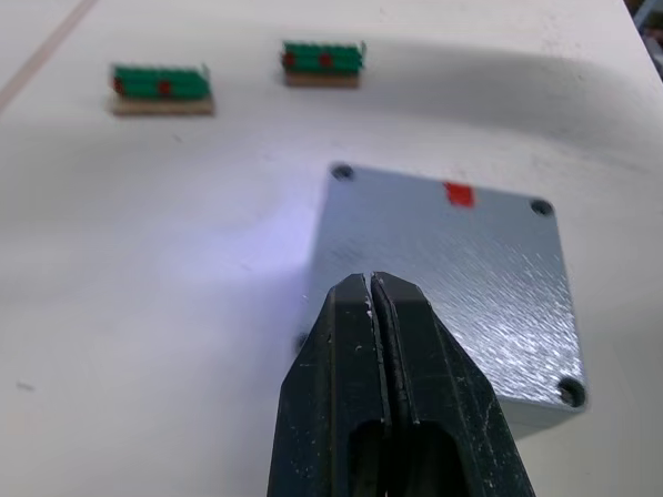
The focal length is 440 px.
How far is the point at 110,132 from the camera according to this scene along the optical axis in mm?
217

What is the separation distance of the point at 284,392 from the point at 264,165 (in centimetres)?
16.6

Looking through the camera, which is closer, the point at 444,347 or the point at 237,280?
the point at 444,347

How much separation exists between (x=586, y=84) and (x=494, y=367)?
0.882 feet

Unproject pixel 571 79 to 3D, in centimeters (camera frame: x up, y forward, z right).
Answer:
(11.6, 29.7, 16.4)

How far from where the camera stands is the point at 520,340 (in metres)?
0.12

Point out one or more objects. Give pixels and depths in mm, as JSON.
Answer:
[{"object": "lid", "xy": [450, 264], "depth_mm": 130}]

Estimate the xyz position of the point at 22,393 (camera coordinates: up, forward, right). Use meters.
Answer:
(-0.049, 0.146, -0.105)

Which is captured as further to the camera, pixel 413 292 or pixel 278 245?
pixel 278 245

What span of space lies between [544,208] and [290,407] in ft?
0.41

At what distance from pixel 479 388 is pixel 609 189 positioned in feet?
0.73

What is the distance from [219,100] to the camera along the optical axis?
0.24 m

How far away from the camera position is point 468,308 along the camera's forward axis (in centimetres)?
11.9

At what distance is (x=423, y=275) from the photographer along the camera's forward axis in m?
0.12

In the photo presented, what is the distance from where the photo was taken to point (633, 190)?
24.0cm

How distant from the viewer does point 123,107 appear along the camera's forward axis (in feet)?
0.75

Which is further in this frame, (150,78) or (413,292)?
(150,78)

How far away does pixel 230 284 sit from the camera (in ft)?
0.58
